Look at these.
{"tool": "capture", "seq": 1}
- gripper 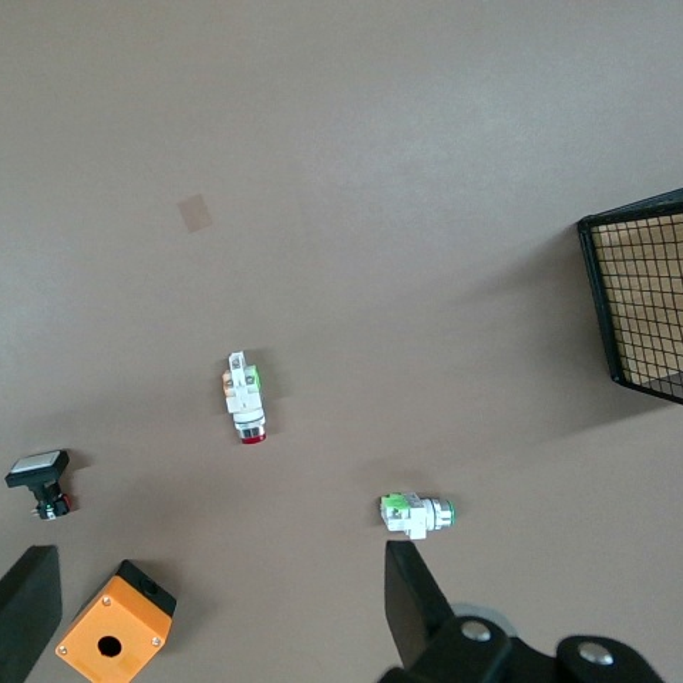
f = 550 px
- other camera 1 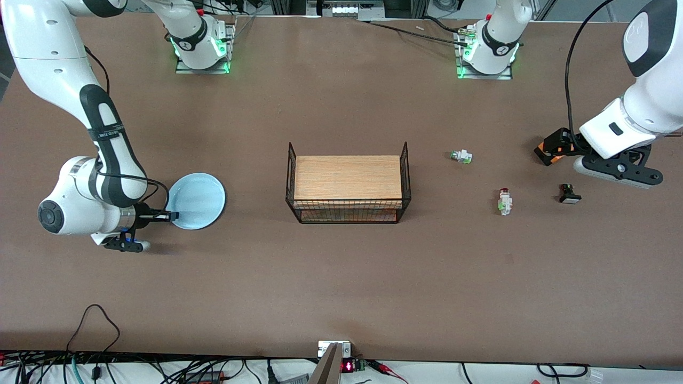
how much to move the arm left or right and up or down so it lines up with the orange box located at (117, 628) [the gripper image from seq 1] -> Shift 119 millimetres left and 218 millimetres down.
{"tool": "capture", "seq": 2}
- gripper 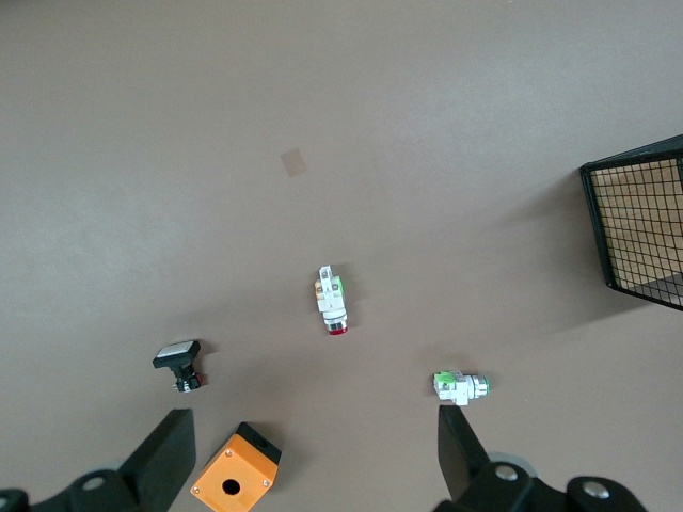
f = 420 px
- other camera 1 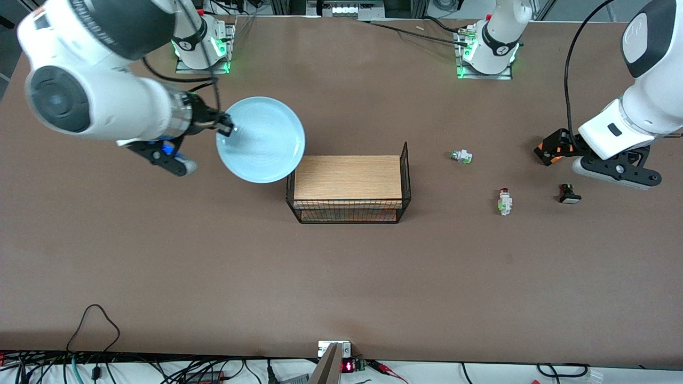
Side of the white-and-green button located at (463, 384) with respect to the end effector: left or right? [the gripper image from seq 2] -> Going by the photo, right.
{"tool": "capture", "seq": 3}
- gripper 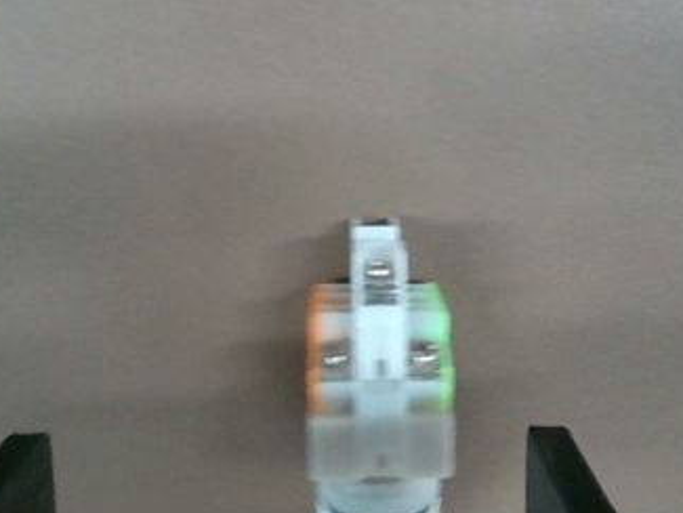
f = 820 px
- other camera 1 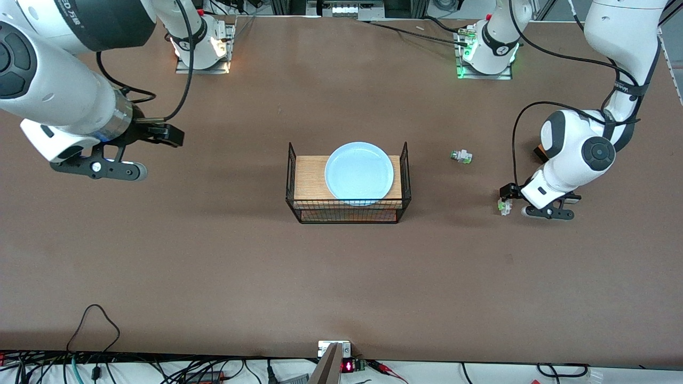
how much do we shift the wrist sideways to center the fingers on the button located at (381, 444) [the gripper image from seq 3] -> I'd say 18 millimetres right.
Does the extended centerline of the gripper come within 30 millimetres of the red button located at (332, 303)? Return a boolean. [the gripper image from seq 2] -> True
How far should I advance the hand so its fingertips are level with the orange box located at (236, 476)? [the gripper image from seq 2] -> About 311 millimetres.
